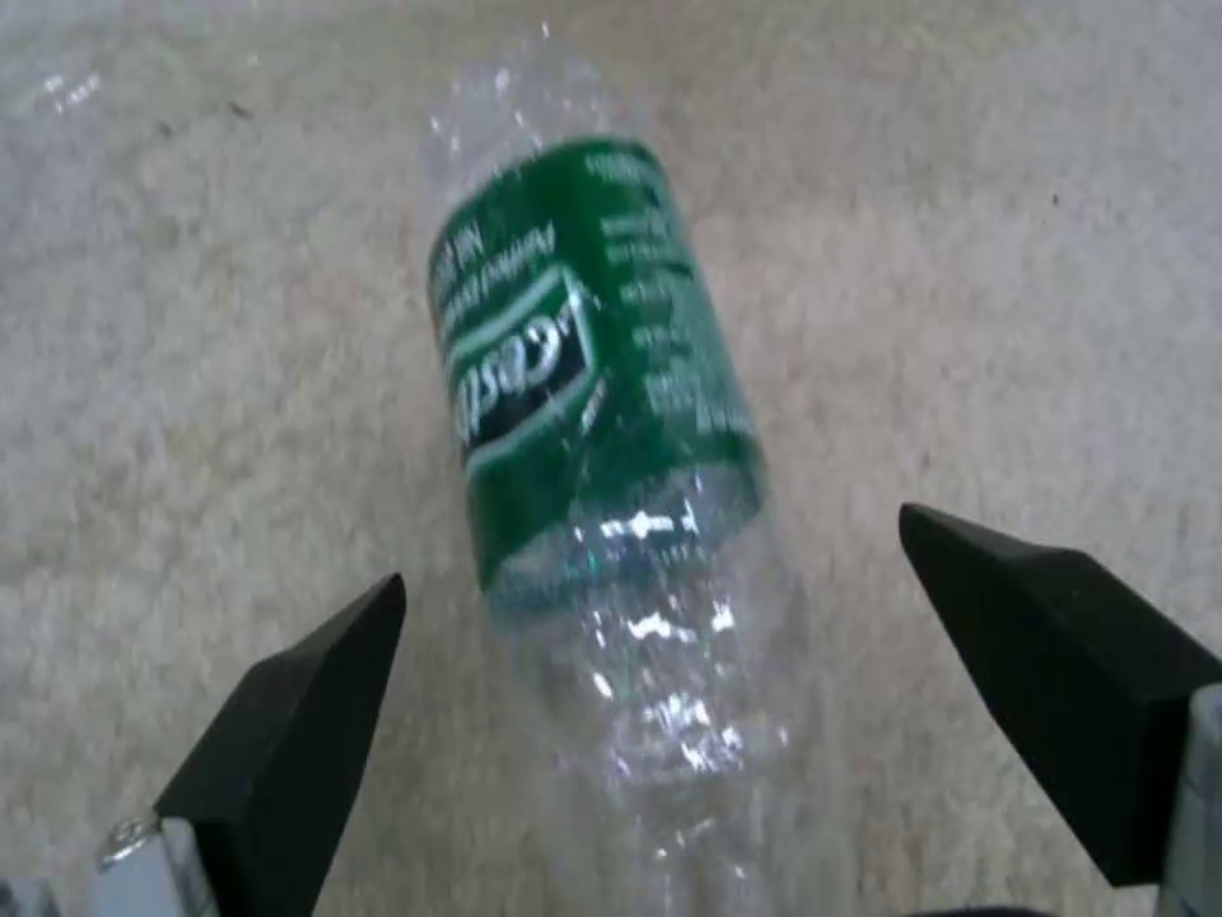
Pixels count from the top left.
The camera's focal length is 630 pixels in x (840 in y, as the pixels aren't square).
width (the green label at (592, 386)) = 5 cm
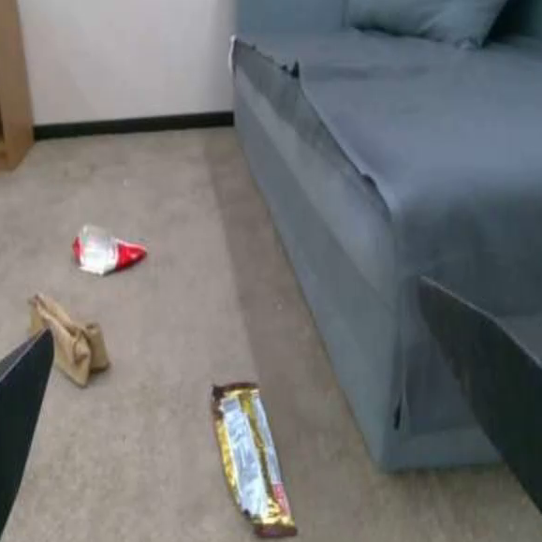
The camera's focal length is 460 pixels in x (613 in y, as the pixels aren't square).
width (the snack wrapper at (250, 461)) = 7 cm
